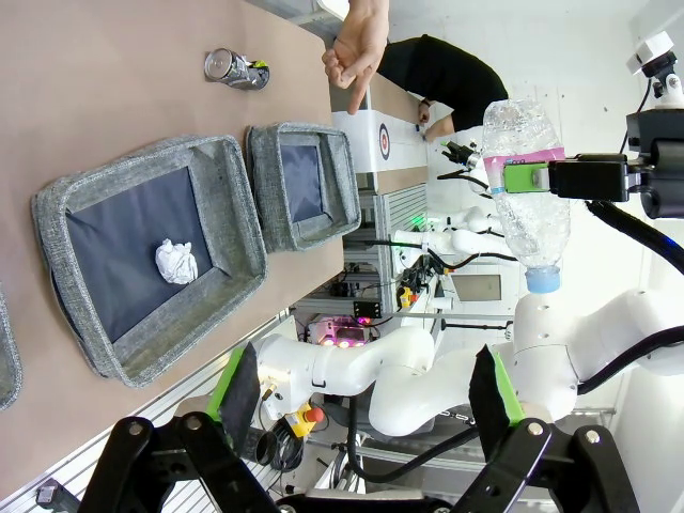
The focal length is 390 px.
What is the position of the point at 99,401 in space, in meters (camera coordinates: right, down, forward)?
(-0.297, 0.170, 0.399)

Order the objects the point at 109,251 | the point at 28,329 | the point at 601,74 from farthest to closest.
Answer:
the point at 601,74
the point at 109,251
the point at 28,329

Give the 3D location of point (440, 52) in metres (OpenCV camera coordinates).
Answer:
(0.434, -0.897, 1.437)

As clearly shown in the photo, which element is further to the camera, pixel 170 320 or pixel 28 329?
pixel 170 320

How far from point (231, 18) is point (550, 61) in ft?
6.816

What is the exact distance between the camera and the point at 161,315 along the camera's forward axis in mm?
520

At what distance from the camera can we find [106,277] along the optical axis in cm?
43.5

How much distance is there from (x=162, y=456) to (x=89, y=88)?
19.09 inches

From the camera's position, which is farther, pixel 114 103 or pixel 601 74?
pixel 601 74

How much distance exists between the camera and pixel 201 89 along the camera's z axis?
22.72 inches

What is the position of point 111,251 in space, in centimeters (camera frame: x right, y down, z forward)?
(-29.3, -1.7, 44.3)

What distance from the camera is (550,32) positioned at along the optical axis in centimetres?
180.7

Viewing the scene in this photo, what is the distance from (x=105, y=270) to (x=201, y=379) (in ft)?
0.866

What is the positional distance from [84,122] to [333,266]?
29.54 inches

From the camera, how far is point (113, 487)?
0.073 m

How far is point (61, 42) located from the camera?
1.091 feet

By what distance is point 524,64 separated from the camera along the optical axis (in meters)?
1.935

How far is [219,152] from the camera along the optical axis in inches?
22.30

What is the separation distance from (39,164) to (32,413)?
0.916 ft

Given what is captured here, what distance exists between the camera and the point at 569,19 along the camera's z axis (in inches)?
68.25

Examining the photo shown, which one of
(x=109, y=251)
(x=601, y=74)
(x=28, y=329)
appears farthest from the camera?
(x=601, y=74)

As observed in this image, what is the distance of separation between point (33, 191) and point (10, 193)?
33 millimetres

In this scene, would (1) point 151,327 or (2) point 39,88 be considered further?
(1) point 151,327
